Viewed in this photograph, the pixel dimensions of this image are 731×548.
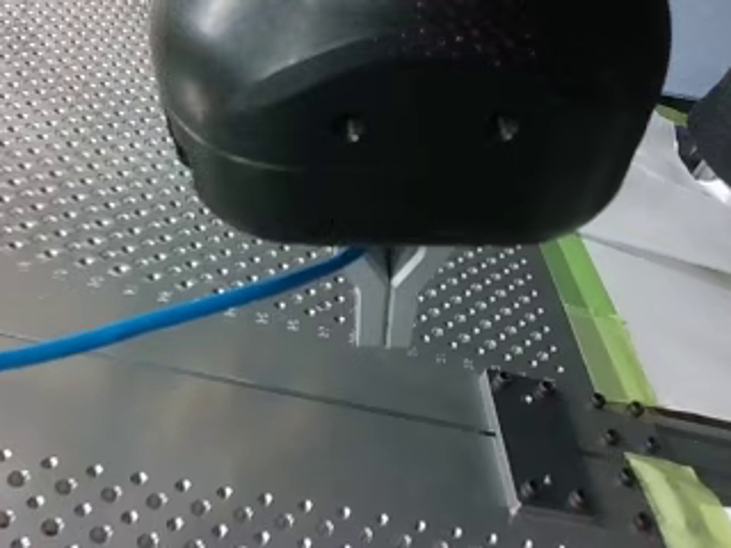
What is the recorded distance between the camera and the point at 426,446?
0.390 metres

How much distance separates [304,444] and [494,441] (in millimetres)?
119

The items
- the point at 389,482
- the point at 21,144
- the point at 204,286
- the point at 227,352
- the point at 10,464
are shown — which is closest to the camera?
the point at 10,464

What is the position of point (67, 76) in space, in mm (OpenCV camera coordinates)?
(-242, -161, 562)

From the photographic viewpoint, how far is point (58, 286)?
38.8 cm

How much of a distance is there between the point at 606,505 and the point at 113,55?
0.531 meters

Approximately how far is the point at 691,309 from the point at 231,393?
0.436 meters

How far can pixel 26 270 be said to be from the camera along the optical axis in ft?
1.278

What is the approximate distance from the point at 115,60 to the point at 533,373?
0.440 metres

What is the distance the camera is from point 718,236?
30.80 inches

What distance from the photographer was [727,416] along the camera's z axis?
515 mm

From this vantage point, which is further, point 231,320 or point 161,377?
point 231,320

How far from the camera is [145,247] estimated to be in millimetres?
437

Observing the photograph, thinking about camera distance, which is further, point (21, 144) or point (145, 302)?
point (21, 144)

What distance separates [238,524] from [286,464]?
0.043 metres

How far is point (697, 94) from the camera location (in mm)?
1080

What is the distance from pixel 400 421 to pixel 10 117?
0.352 m

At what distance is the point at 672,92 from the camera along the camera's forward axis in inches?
42.26

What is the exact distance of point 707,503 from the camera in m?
0.424

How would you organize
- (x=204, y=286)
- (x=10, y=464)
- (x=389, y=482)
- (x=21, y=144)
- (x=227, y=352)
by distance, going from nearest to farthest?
(x=10, y=464)
(x=389, y=482)
(x=227, y=352)
(x=204, y=286)
(x=21, y=144)

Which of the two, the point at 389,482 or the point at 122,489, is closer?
the point at 122,489

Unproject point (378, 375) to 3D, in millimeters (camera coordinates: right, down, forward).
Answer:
(8, 62, 421)

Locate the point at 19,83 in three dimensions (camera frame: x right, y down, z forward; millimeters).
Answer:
(-266, -147, 530)
